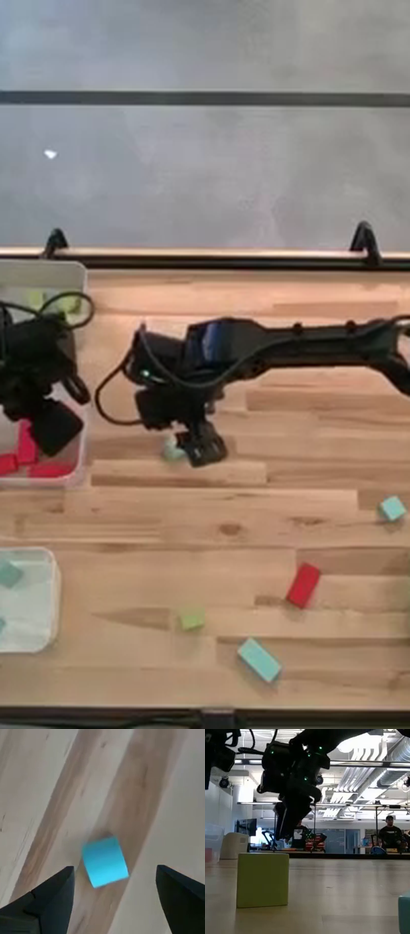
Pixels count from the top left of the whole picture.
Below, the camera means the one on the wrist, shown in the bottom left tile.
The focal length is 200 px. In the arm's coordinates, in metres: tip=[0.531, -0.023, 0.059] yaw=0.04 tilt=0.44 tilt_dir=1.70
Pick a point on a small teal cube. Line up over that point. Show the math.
Small teal cube: at (104, 862)
Spot straight below the gripper: (115, 868)
Offset right in the image ≈ -0.008 m
Offset up in the image ≈ 0.005 m
Image right, in the arm's axes = (cos(yaw), sin(yaw)) = (cos(0.04), sin(0.04)) = (0.999, 0.040)
Image up, in the arm's axes = (-sin(yaw), cos(yaw)) = (-0.040, 0.999)
Move = offset right × image right + offset up × image up = -0.008 × (0.999, 0.040) + 0.005 × (-0.040, 0.999) = (-0.008, 0.005) m
New position = tip + move = (0.531, -0.023) + (-0.008, 0.005) = (0.523, -0.018) m
Distance to move = √((-0.008)² + 0.005²) = 0.009 m
Already lined up (within 0.02 m)? 0.009 < 0.02, so yes
